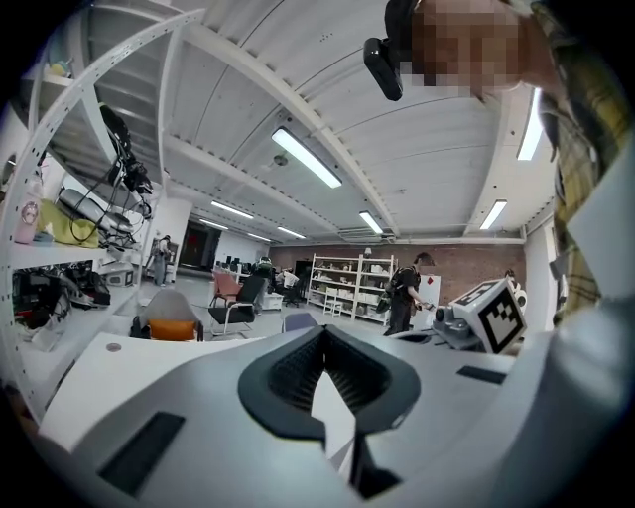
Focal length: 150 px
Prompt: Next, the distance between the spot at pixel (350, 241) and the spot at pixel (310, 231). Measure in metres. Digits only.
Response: 1.51

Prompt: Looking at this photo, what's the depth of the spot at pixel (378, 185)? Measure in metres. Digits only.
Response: 2.58

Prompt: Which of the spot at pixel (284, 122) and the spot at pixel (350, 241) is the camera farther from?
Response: spot at pixel (350, 241)

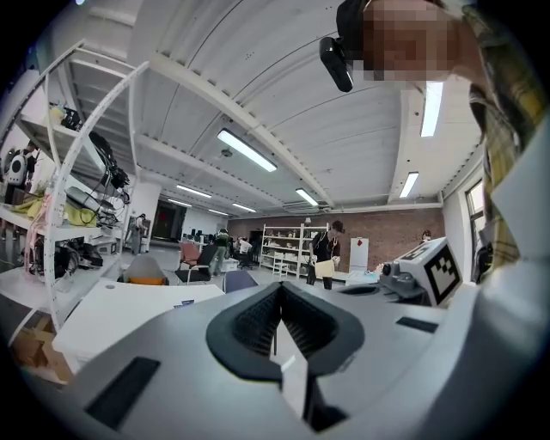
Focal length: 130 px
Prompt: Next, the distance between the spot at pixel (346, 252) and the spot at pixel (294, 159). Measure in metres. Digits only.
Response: 3.60

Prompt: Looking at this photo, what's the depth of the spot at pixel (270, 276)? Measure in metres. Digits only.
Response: 4.28

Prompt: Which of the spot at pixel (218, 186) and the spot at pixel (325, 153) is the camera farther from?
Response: spot at pixel (218, 186)

